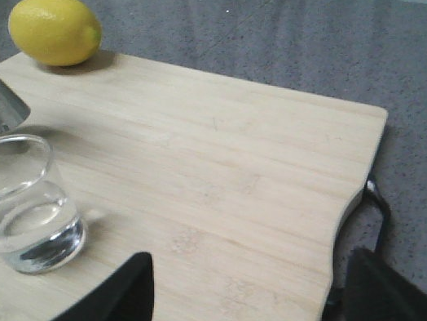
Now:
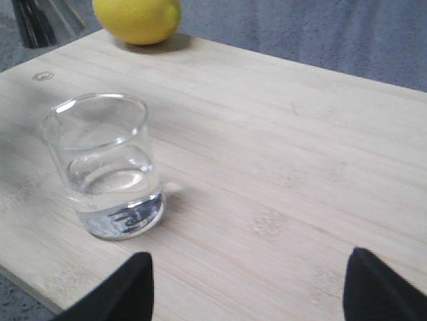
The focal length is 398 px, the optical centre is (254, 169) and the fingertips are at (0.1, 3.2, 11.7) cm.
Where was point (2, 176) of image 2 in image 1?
out of view
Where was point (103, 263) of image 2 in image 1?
[28, 297]
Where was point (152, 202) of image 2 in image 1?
[72, 233]
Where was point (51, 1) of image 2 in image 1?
out of view
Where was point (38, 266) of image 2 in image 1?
out of view
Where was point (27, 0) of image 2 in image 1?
out of view
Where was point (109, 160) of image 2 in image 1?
[24, 198]
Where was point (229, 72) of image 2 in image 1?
[152, 89]
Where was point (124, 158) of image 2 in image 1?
[39, 193]
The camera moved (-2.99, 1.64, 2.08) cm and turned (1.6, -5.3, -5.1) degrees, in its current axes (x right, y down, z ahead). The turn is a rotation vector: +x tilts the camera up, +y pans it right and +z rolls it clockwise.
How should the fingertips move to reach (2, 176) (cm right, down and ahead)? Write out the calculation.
Match in image 1: out of view, so can't triangulate
Depth: about 24.5 cm
Right of the camera: about -15.3 cm
Down from the camera: about 0.4 cm
Offset = (right, down, depth) - fingertips = (-15.3, 0.4, 24.5) - (0.1, 3.2, 11.7) = (-15.4, -2.8, 12.8) cm
Between the fingers? no
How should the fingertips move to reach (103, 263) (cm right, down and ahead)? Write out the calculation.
Match in image 1: (28, 297)
Lens distortion: small
With the camera's turn undone = (28, 297) rotated by (-1.6, 5.3, 5.1) degrees = (62, 285)
Parallax in x = 62 - 103 = -41 px
Pixels from centre = 62 - 254 = -192 px
Depth = (focal length * move right - pixels from centre * move ahead) / parallax = (398 * (-2.99) - (-192) * 2.08) / (-41) = (-1190.02 - (-399.36)) / (-41) = -790.66 / (-41) = 19.3 cm
Right of the camera = (x - centre x) * depth / focal length = (103 - 254) * 19.3 / 398 = -7.3 cm
Down from the camera = (y - centre y) * depth / focal length = (263 - 169) * 19.3 / 398 = 4.6 cm
Offset = (right, down, depth) - fingertips = (-7.3, 4.6, 19.3) - (0.1, 3.2, 11.7) = (-7.4, 1.4, 7.6) cm
Between the fingers? no
